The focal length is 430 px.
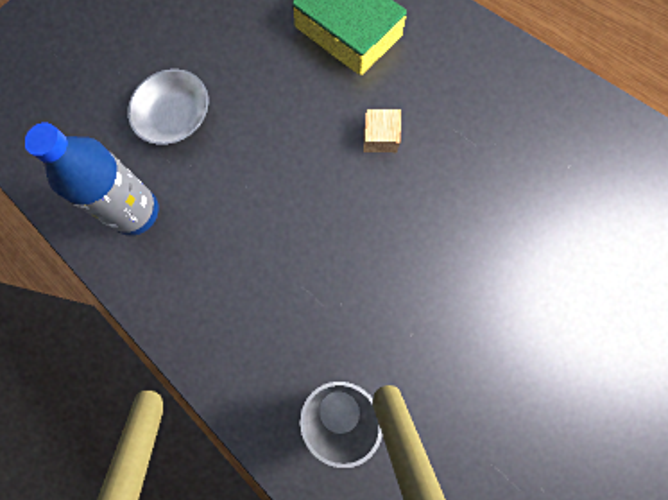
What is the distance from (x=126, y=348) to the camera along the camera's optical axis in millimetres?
1285

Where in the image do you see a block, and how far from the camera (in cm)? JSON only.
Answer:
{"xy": [382, 131], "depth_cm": 49.7}

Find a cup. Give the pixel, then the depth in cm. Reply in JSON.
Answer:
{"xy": [341, 425], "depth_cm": 43.6}

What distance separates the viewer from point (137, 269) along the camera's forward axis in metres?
0.477

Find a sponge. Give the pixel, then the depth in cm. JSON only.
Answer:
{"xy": [348, 18], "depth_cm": 51.7}

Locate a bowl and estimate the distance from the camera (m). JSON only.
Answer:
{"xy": [167, 106], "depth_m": 0.528}

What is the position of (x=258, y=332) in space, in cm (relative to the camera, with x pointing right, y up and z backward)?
(-8.7, -9.0, -46.2)

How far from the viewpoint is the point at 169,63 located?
550 millimetres

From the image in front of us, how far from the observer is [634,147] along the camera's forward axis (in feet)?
1.706

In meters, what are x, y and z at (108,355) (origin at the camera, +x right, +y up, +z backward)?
(-0.646, -0.300, -1.125)

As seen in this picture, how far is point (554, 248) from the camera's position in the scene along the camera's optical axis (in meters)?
0.490

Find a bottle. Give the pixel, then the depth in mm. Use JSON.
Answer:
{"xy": [94, 180], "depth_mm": 369}

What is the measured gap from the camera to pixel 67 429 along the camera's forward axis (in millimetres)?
713

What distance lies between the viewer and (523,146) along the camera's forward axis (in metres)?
0.520

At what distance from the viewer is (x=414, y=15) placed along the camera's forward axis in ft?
1.855
